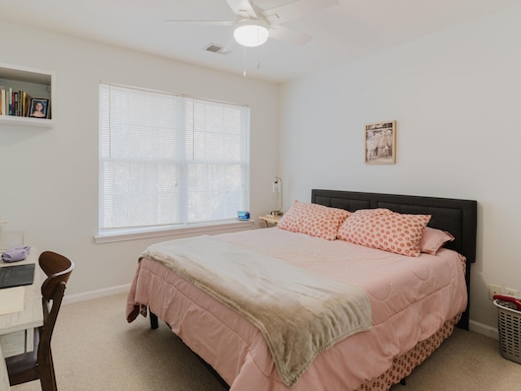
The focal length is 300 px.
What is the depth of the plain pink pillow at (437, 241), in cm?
241.8
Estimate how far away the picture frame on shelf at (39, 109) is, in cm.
265.0
